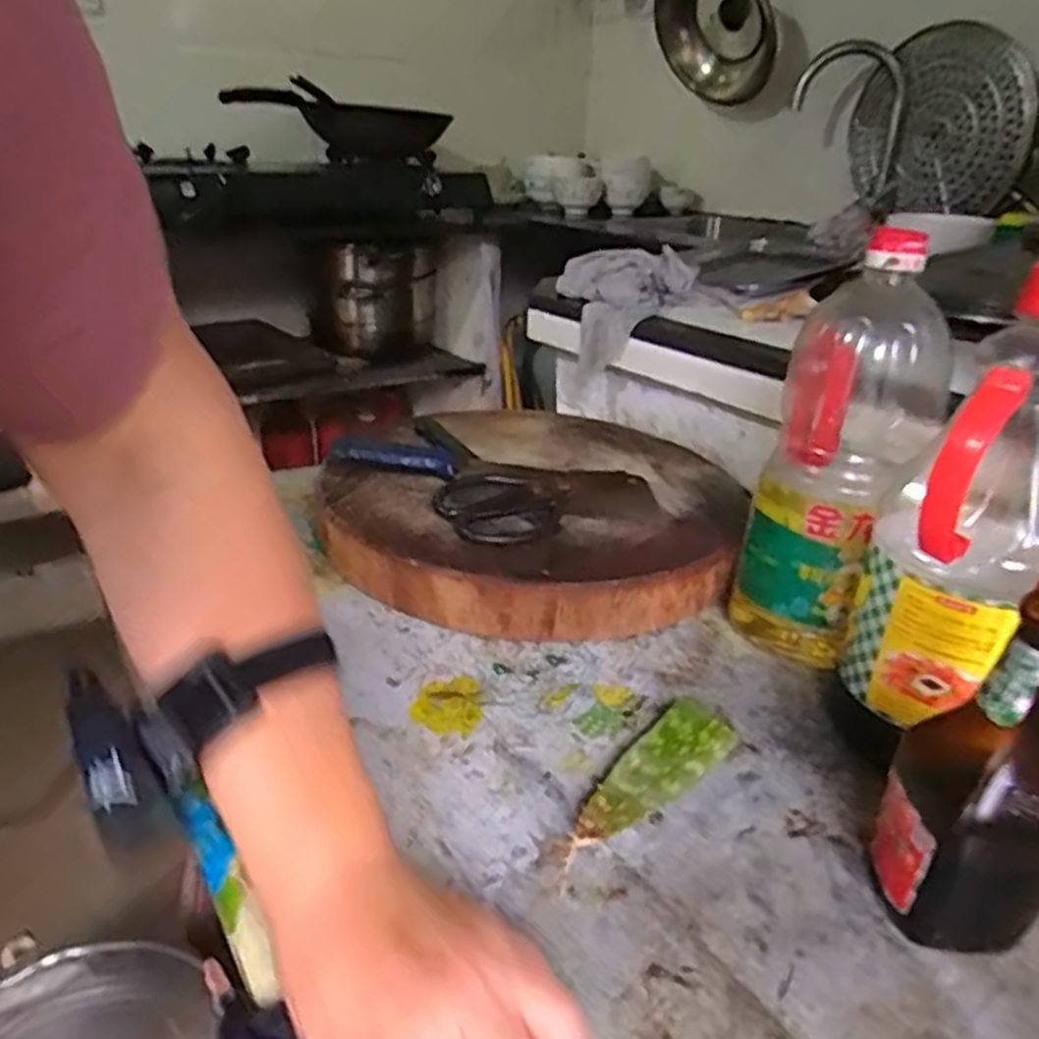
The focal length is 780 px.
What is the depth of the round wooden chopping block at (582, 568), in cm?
70.7
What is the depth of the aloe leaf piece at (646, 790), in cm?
44.0
